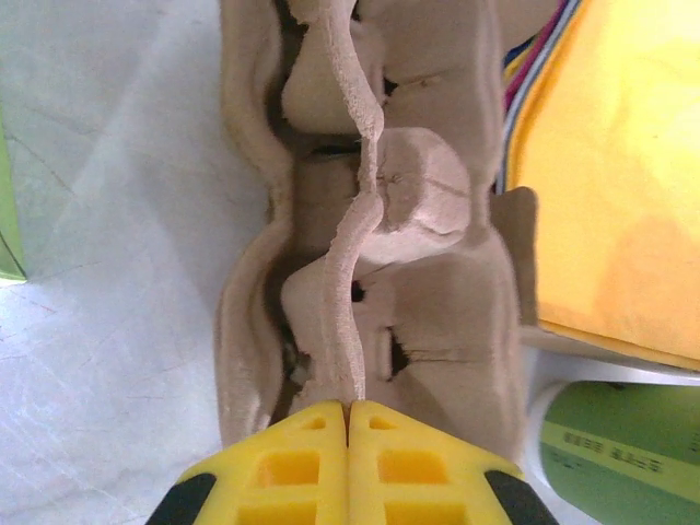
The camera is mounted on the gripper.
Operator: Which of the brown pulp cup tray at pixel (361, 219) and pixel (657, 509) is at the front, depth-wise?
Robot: The brown pulp cup tray at pixel (361, 219)
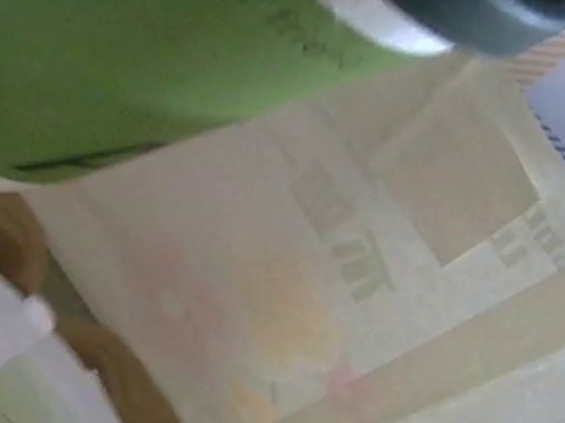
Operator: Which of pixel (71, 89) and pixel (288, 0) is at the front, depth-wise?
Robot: Pixel (288, 0)
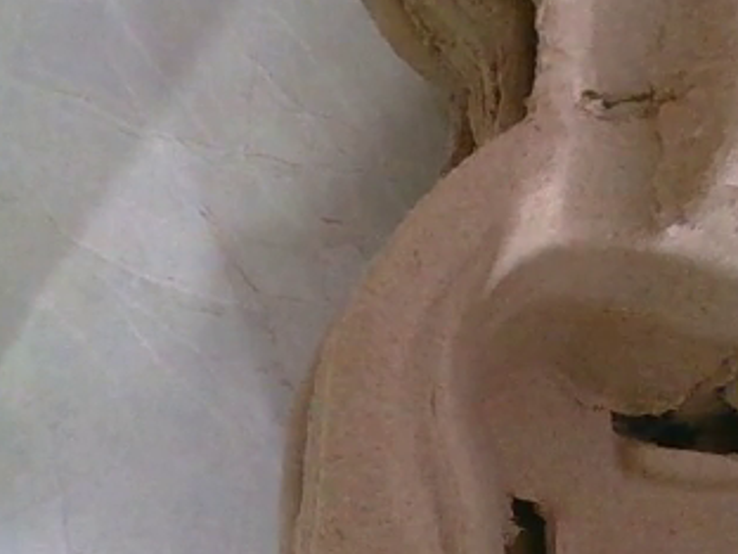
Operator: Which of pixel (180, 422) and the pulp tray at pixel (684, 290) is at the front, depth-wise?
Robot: The pulp tray at pixel (684, 290)
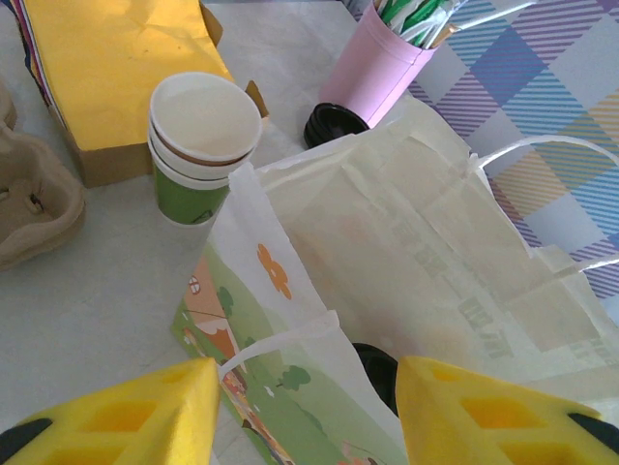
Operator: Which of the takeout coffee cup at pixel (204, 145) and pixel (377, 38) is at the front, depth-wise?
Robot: The takeout coffee cup at pixel (204, 145)
